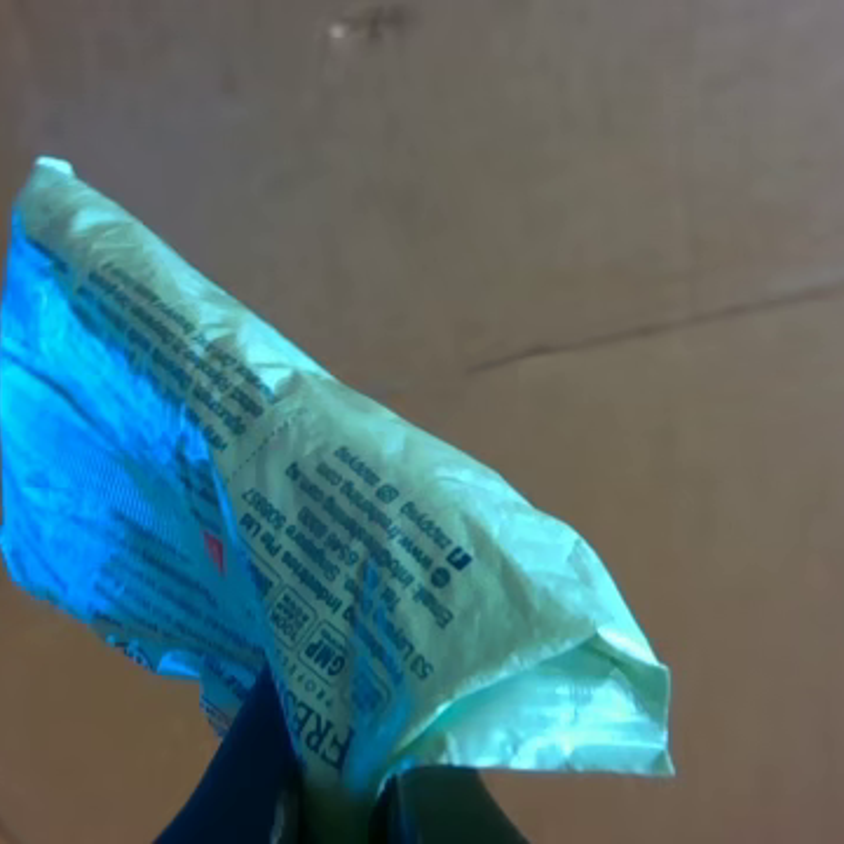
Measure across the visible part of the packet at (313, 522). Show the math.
Physical span ~ 4.4 cm
Opposite edges: (198, 679), (392, 415)
Apparent span = sqrt((392 - 198)**2 + (679 - 415)**2) = 328 px
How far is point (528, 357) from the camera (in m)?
0.225
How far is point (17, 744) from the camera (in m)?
0.300
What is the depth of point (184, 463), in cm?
9.5
